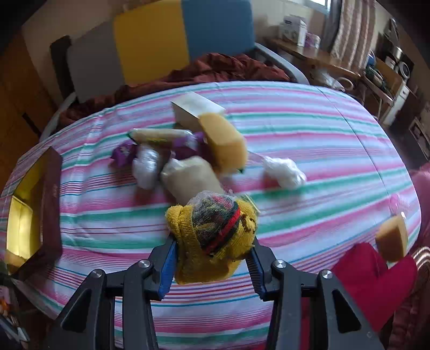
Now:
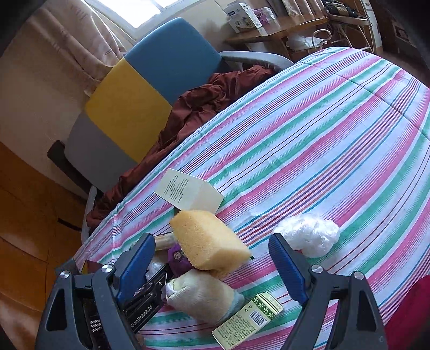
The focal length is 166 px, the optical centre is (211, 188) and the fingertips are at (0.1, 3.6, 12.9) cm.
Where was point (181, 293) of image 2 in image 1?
[188, 168]
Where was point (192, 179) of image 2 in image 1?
[213, 104]
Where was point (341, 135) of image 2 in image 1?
[320, 138]
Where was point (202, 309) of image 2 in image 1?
[198, 189]
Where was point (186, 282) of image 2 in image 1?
[196, 160]
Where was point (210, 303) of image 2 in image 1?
[207, 185]
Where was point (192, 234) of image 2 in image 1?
[218, 125]
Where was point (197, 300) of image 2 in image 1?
[198, 179]
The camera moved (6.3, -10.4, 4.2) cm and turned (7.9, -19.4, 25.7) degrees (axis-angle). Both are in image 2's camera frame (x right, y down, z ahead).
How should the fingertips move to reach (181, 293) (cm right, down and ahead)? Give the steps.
In image 1: (188, 168)
Lens distortion: too large to triangulate
Depth by eye ~ 14.1 cm
Right of the camera ~ -3.1 cm
Down from the camera ~ 10.5 cm
Offset = (right, down, depth) - fingertips = (-3.1, 10.5, 14.1) - (0.1, 3.6, 12.9) = (-3.2, 6.9, 1.2) cm
Would closing now pinch that exact spot? no
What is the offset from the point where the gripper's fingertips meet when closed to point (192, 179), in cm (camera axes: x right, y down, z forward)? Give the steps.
In image 1: (213, 104)
Lens distortion: too large to triangulate
Depth by eye ~ 23.2 cm
Right of the camera = (x - centre x) * depth / focal length = (192 - 211) * 23.2 / 166 = -2.7 cm
Down from the camera = (y - centre y) * depth / focal length = (179 - 188) * 23.2 / 166 = -1.3 cm
Offset = (right, down, depth) - fingertips = (-2.7, -1.3, 23.2) - (0.1, 3.6, 12.9) = (-2.8, -4.9, 10.3) cm
Would closing now pinch that exact spot? no
